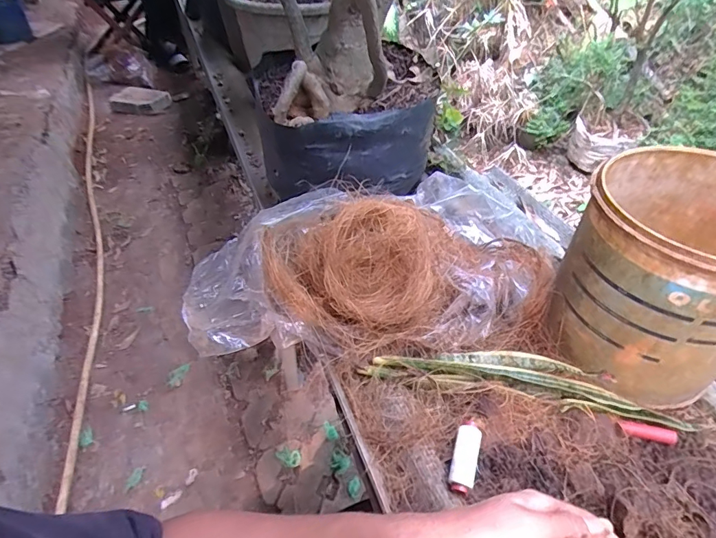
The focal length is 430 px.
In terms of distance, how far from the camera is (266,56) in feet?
2.339

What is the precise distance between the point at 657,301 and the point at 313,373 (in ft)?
3.436

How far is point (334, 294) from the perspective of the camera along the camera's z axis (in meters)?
0.449

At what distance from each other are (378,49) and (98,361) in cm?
129.1

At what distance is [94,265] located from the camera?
164.7 centimetres

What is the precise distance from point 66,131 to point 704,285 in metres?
2.445

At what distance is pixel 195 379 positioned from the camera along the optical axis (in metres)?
1.256

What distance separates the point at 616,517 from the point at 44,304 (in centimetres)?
154.4

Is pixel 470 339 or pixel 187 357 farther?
pixel 187 357

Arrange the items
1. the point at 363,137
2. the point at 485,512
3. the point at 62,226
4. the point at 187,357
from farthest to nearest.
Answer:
the point at 62,226
the point at 187,357
the point at 363,137
the point at 485,512

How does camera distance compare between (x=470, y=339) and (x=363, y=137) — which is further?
(x=363, y=137)

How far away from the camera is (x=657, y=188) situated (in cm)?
45.4

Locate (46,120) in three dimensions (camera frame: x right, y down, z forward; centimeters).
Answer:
(-137.7, -65.7, 190.0)

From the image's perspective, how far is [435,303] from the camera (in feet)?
1.553

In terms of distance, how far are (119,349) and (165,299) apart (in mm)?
215

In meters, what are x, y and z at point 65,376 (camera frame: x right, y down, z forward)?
(-0.878, 0.323, 1.292)

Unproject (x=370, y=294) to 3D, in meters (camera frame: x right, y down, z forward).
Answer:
(0.013, 0.028, 0.460)

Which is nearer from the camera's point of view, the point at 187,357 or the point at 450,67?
the point at 187,357

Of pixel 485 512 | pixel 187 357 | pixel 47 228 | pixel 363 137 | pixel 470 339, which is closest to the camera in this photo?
pixel 485 512

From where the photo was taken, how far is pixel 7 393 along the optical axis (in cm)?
110.0

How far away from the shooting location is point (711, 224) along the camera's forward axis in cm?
44.7

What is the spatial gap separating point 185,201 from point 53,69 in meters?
1.186

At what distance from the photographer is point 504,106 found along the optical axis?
2.376 meters
